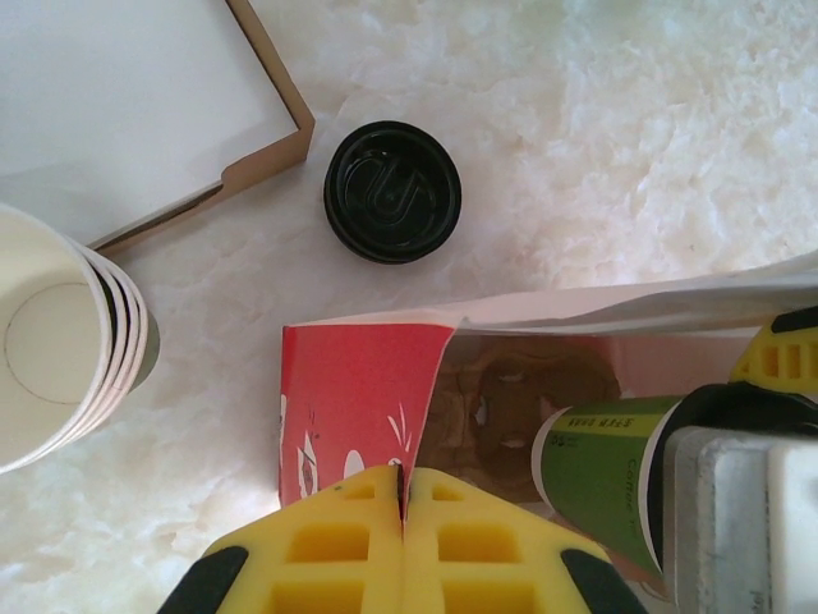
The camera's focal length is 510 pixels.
[request] is the black lid near (393, 182) over 18 centimetres wide
(A) Yes
(B) No
[reply] B
